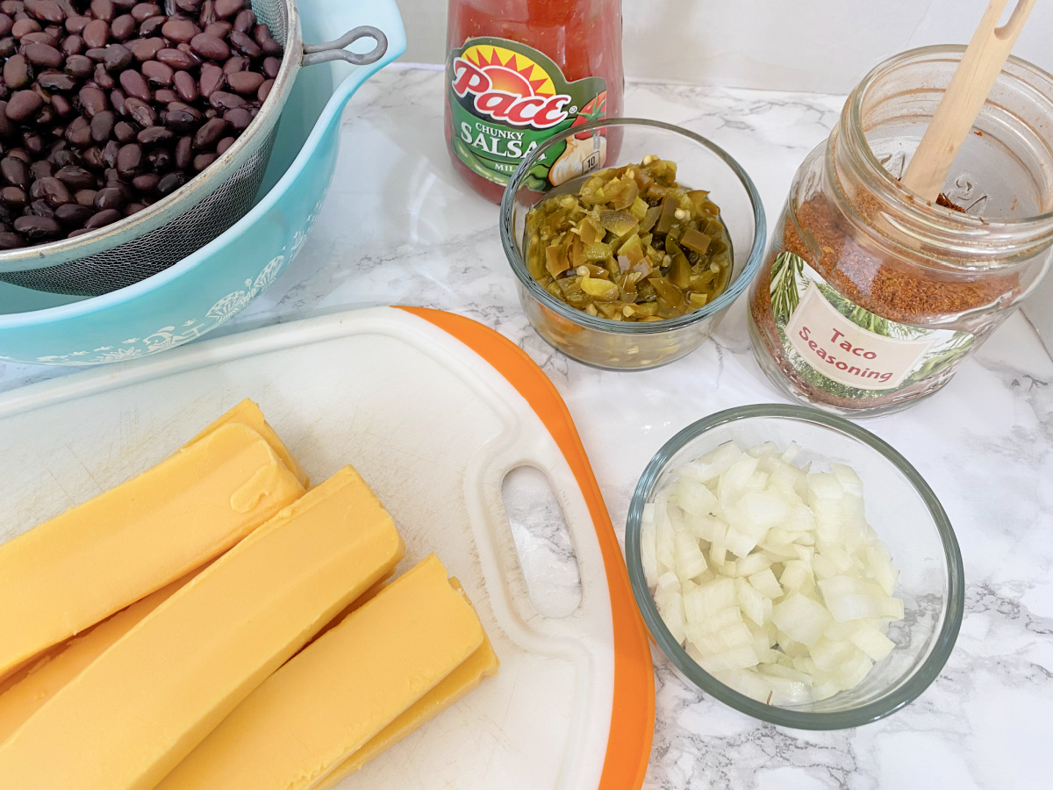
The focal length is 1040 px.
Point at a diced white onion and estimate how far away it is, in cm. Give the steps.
Pixel: (770, 572)
Endpoints: (676, 469), (865, 675)
Apparent span = √((865 − 676)² + (675 − 469)²) = 280 px
Real span ≈ 9.5 cm
Distance = focal length × real span / apparent span = 1040 × 9.5 / 280 = 35.3 cm
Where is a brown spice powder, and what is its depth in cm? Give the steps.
Pixel: (870, 291)
Endpoints: (758, 277), (1015, 291)
Apparent span = √((1015 − 758)² + (291 − 277)²) = 257 px
Real span ≈ 8.3 cm
Distance = focal length × real span / apparent span = 1040 × 8.3 / 257 = 33.6 cm
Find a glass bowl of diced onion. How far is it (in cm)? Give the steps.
Pixel: (793, 565)
Endpoints: (654, 458), (938, 673)
Apparent span = √((938 − 654)² + (673 − 458)²) = 356 px
Real span ≈ 12.2 cm
Distance = focal length × real span / apparent span = 1040 × 12.2 / 356 = 35.6 cm
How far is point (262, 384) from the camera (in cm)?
41.3
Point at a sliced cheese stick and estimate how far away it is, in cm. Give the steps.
Pixel: (260, 427)
Endpoints: (226, 412), (310, 481)
Apparent span = √((310 − 226)² + (481 − 412)²) = 109 px
Real span ≈ 3.9 cm
Distance = focal length × real span / apparent span = 1040 × 3.9 / 109 = 37.2 cm
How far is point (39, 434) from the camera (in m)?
0.403
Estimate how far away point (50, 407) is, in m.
0.408
